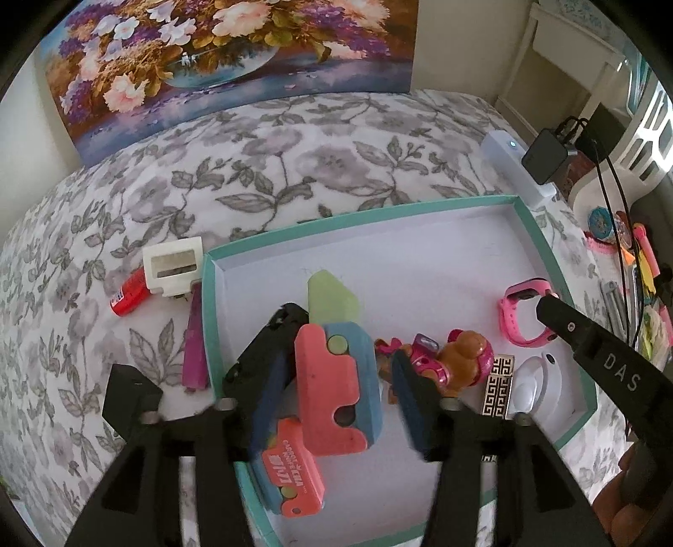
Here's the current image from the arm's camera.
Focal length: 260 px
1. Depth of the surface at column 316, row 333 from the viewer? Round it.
It's about 5 inches away.
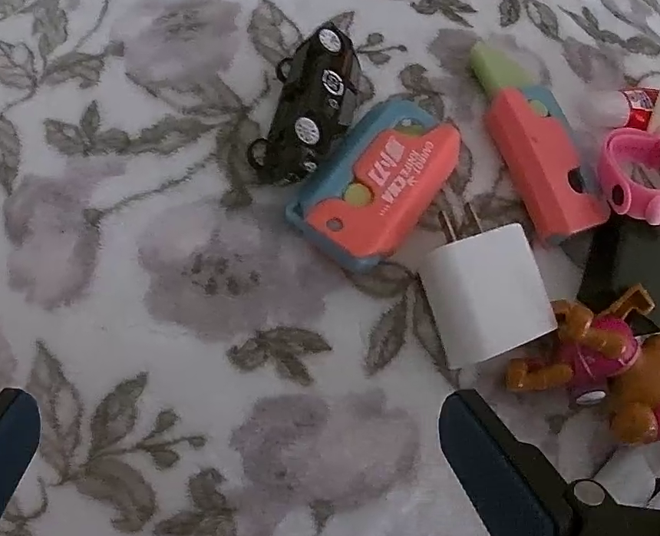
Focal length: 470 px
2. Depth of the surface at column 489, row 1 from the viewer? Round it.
It's about 9 inches away.
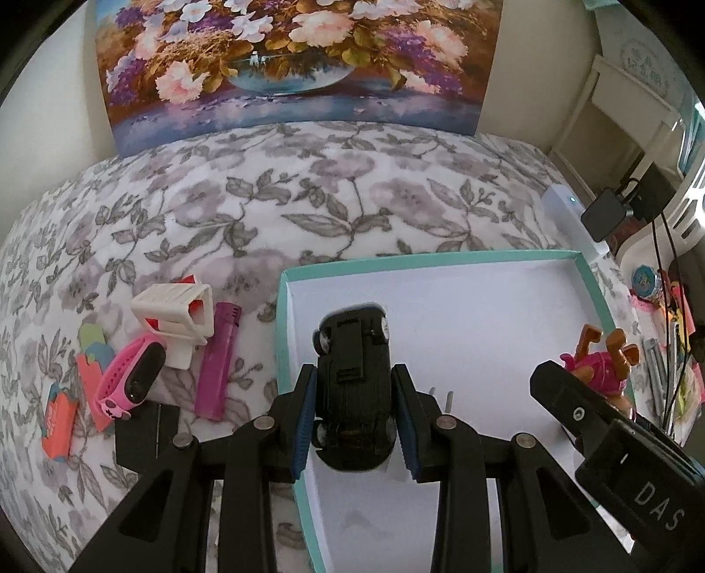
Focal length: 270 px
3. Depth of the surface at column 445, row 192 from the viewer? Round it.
It's about 10 inches away.
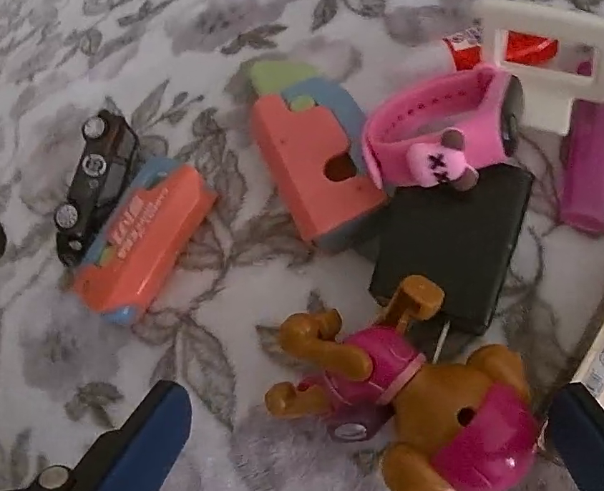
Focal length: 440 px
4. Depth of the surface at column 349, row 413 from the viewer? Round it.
It's about 5 inches away.
